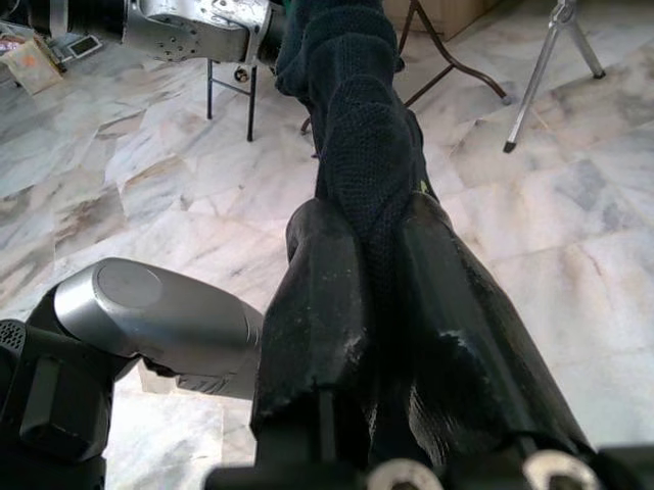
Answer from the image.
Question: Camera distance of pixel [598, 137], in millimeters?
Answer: Looks like 1066 millimeters.

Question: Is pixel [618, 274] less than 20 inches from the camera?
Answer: no

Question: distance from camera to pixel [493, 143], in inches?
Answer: Roughly 46.5 inches.

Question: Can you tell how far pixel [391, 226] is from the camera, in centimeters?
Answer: I'd estimate 7.5 centimeters.

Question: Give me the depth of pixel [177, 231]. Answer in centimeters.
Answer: Maybe 138.7 centimeters.

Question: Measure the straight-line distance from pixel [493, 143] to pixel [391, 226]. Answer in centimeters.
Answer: That's roughly 123.5 centimeters.

